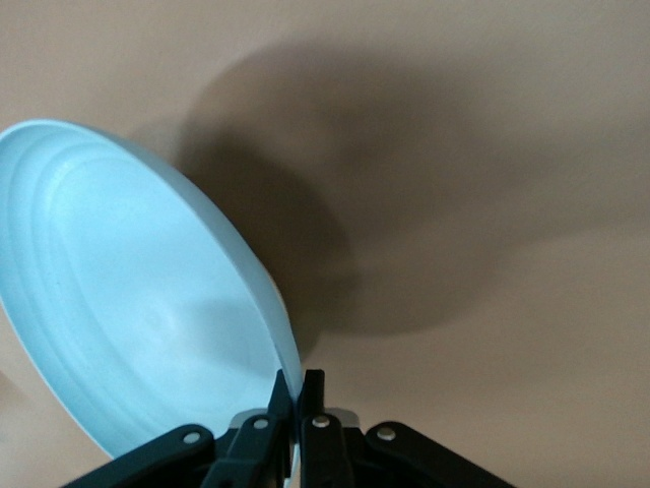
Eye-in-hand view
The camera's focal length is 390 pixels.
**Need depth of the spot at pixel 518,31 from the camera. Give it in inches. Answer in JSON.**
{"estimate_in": 6.7}

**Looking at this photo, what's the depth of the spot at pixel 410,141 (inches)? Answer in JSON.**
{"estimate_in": 7.9}

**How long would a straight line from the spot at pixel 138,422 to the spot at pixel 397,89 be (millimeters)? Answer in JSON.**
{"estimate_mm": 234}

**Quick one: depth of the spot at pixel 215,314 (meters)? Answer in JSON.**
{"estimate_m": 0.206}

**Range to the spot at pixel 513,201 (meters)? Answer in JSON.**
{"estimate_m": 0.199}

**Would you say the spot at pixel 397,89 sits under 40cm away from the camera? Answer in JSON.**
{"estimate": true}

